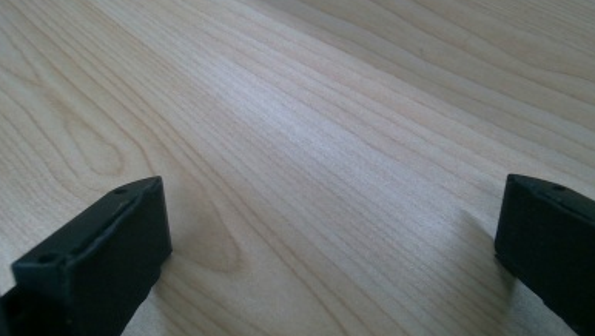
Seen from the camera, the spot at (105, 28) lies at a depth of 13.9 centimetres.
The spot at (117, 54) lies at roughly 13.3 centimetres from the camera.
In camera coordinates, the spot at (250, 178) has a depth of 10.9 centimetres.
Relative to the camera, the spot at (193, 228) sits at a depth of 10.2 centimetres.
In this image, the depth of the spot at (312, 154) is roughly 11.2 centimetres.
The camera is separated from the spot at (235, 87) by 12.5 centimetres.
